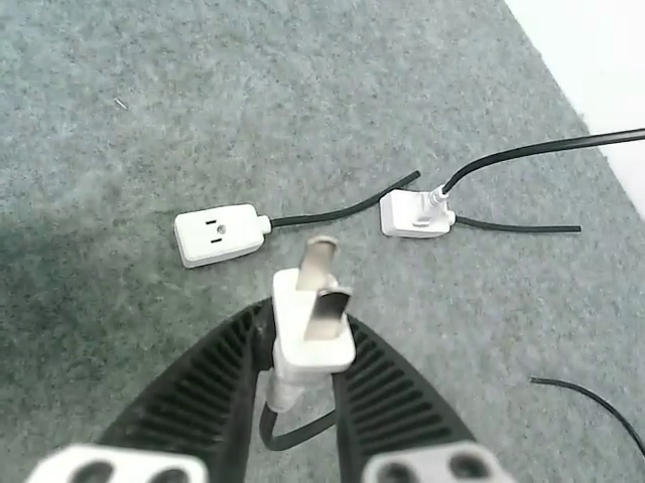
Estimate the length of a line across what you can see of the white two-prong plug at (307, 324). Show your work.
True size ≈ 1.8 cm
Edges: (275, 323), (349, 327)
Size in the image = √((349 - 275)² + (327 - 323)²) = 74 px
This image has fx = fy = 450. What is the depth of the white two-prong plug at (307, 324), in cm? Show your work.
Depth = focal length × true size / size in the image = 450 × 1.8 / 74 = 10.9 cm
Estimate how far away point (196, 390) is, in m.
0.092
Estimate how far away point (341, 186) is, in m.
0.336
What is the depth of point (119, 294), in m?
0.262
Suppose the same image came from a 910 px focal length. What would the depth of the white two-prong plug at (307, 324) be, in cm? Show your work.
Depth = focal length × true size / size in the image = 910 × 1.8 / 74 = 22.1 cm
